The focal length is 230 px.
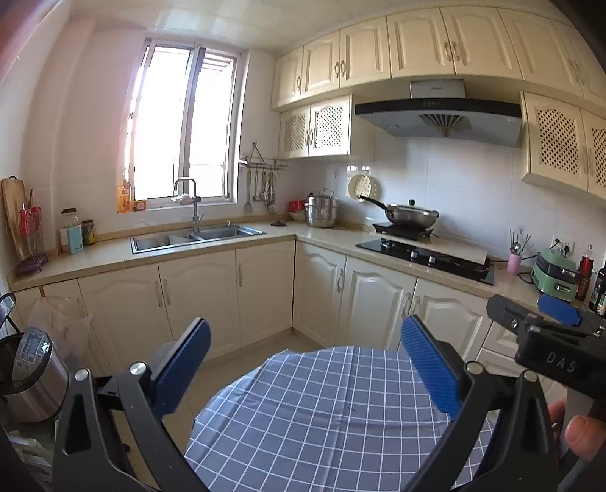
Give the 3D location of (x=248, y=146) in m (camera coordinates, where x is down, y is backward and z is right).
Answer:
(-0.861, -1.699, -0.454)

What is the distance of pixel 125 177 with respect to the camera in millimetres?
1180

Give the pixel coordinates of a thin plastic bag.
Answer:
[61,325]

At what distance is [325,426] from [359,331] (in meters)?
0.97

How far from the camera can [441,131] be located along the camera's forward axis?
1.00 metres

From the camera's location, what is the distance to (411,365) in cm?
48.0

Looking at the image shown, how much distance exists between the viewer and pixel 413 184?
55.84 inches

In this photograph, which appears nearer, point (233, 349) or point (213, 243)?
point (213, 243)

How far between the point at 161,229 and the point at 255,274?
0.75 meters

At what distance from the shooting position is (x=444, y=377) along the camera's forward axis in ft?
0.23

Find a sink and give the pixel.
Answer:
(197, 236)

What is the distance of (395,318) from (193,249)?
41.25 inches

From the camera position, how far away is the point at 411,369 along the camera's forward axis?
466mm

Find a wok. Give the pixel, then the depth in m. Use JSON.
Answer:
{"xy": [410, 217], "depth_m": 1.160}

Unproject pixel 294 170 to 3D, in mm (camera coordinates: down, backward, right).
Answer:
(-754, -2039, -94)

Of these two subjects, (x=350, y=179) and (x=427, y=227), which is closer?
(x=427, y=227)

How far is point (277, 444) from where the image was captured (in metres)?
0.29

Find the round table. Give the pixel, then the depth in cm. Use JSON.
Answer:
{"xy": [322, 416], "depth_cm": 35.3}

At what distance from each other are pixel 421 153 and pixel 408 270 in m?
0.89

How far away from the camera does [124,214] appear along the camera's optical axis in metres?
1.19

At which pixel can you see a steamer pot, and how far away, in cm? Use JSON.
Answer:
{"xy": [322, 210], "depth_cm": 172.3}

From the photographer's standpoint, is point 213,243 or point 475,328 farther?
point 213,243

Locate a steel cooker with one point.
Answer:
(32, 374)
